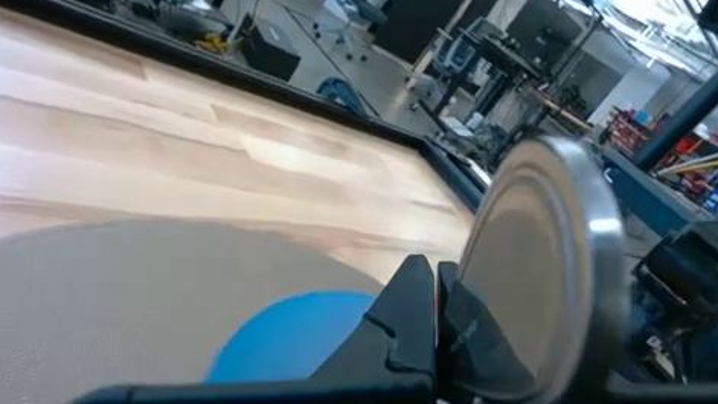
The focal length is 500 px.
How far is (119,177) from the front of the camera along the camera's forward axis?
31.2 cm

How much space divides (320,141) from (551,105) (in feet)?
14.713

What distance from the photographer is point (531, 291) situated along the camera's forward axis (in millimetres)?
69

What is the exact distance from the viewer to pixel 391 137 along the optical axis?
27.15 inches

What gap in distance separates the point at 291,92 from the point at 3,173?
34.2cm

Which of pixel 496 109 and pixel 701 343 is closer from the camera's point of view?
pixel 701 343

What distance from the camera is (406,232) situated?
0.482 meters

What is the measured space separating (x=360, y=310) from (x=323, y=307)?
0.060 feet

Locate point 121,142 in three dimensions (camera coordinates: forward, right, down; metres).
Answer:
(0.341, -0.158, -0.040)

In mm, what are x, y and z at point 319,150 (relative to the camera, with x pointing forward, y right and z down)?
(523, -41, -54)

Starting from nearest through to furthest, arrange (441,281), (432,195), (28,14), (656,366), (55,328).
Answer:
(441,281), (55,328), (28,14), (656,366), (432,195)

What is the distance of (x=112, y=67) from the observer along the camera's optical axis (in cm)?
41.6

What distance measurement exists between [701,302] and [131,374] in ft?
1.567

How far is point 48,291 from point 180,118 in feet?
0.713

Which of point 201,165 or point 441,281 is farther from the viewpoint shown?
point 201,165

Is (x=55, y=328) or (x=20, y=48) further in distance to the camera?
(x=20, y=48)

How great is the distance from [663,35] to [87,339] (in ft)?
16.837

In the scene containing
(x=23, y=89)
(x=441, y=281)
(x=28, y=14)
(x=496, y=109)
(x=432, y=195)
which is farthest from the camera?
(x=496, y=109)

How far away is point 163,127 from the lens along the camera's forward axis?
0.388m

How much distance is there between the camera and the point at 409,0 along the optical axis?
15.856 ft

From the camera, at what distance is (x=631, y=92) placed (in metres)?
4.360

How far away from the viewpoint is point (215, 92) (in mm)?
492

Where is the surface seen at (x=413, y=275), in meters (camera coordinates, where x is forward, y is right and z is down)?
(0.095, 0.011, 0.014)
